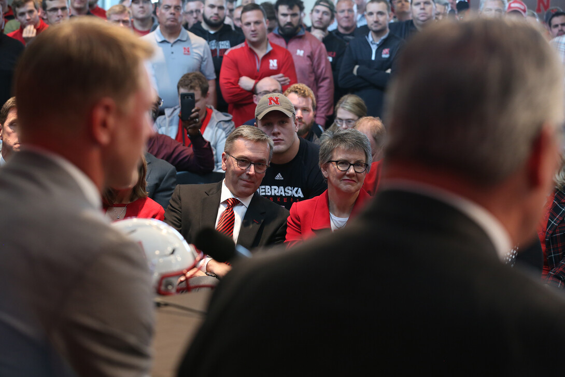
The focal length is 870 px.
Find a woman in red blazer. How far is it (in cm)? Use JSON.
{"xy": [340, 186], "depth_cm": 324.1}
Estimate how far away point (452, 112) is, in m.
1.57
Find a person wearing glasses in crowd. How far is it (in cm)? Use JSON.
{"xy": [231, 200], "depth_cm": 327.3}
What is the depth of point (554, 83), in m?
1.60
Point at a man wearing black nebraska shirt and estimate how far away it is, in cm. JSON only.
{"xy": [287, 155], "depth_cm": 373.9}
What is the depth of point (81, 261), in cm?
170.8
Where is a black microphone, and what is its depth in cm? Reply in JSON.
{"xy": [219, 245], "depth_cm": 185.9}
